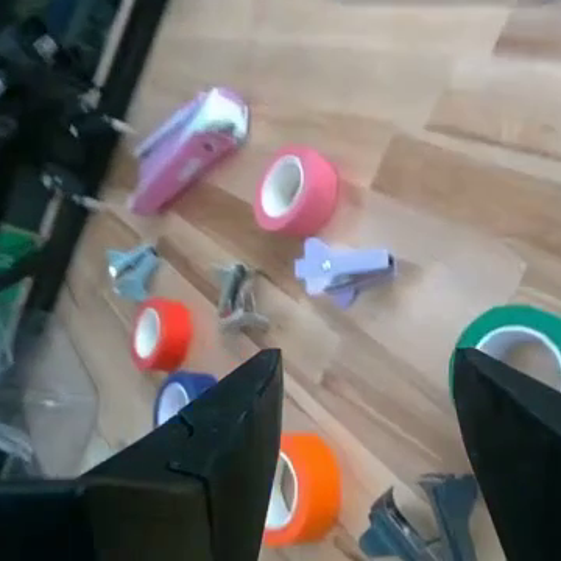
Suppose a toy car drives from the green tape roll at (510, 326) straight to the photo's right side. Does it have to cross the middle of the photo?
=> no
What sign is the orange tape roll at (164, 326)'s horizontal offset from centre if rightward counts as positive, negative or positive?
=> negative
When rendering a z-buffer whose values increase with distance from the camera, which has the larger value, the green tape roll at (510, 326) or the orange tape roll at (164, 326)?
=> the orange tape roll
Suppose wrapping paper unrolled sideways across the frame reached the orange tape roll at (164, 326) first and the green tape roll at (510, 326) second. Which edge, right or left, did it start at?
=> left
